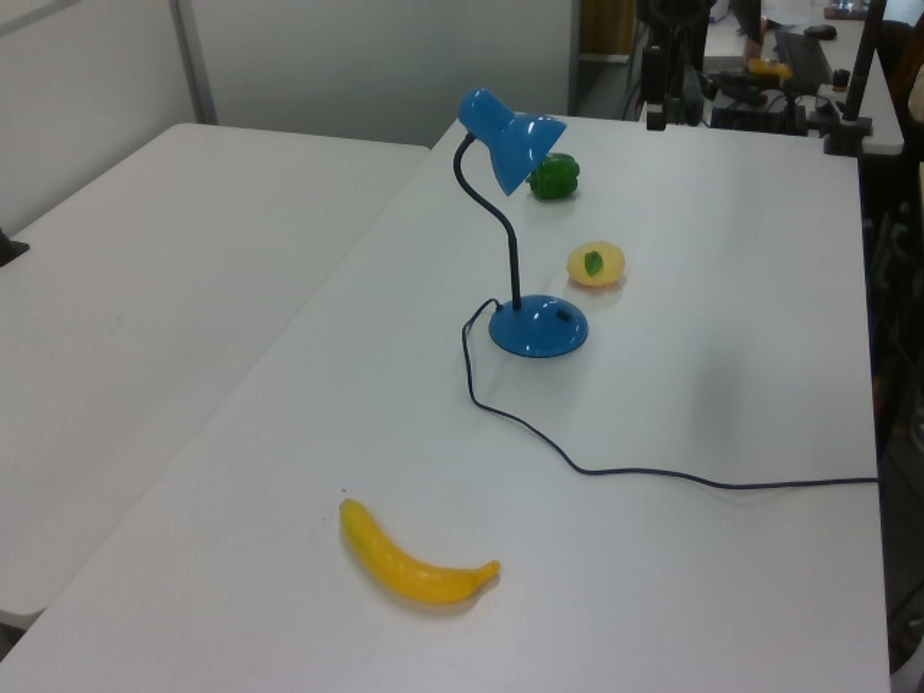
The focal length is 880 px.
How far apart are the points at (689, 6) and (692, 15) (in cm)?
1.1
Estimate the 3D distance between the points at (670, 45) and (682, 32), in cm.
4.8
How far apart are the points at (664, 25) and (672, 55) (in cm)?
3.8
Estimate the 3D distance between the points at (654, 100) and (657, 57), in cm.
4.7
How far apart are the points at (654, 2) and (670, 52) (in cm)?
5.7
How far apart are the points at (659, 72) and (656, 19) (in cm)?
5.8
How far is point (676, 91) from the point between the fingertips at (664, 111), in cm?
4.3
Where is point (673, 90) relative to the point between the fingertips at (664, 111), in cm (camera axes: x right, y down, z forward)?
1.6, -3.3, 2.4
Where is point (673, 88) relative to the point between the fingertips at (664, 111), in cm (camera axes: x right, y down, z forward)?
1.6, -3.4, 2.3
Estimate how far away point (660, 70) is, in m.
0.949
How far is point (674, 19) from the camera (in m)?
0.945
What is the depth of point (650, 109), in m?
0.996
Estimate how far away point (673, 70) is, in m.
0.978
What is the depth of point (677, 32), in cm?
98.1
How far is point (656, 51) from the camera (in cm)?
94.2
